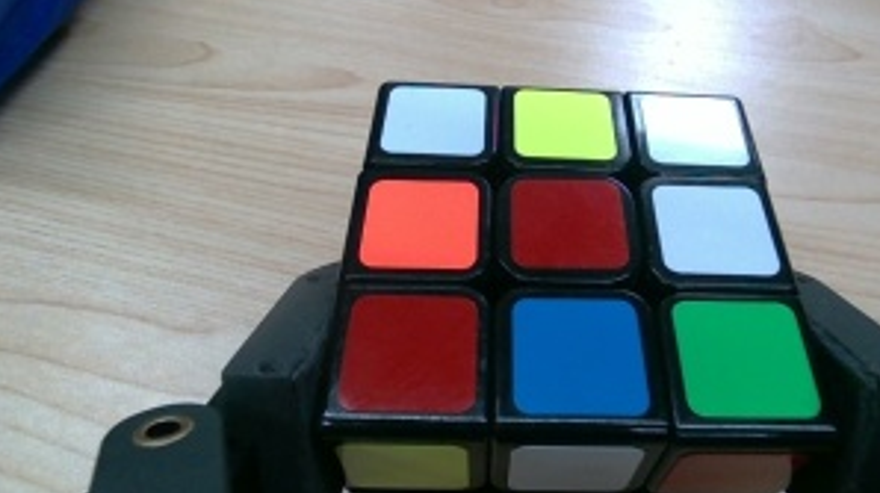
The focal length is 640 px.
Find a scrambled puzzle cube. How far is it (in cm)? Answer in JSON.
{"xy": [574, 311], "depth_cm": 7.3}
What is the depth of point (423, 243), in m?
0.078
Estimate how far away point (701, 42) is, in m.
0.226
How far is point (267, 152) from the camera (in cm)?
18.7
